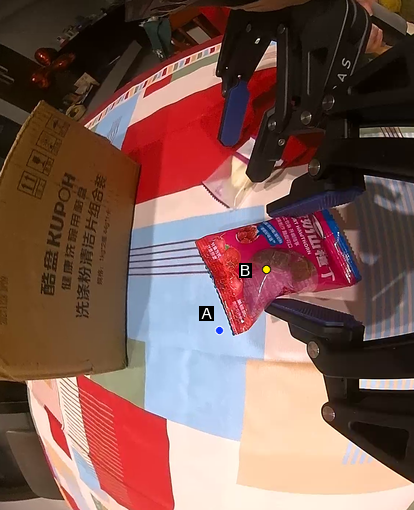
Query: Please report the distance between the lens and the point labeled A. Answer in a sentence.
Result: That's 0.161m.
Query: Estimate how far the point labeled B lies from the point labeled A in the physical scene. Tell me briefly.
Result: Around 0.076m, point to point.
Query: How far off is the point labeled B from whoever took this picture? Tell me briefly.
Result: 0.106m, roughly.
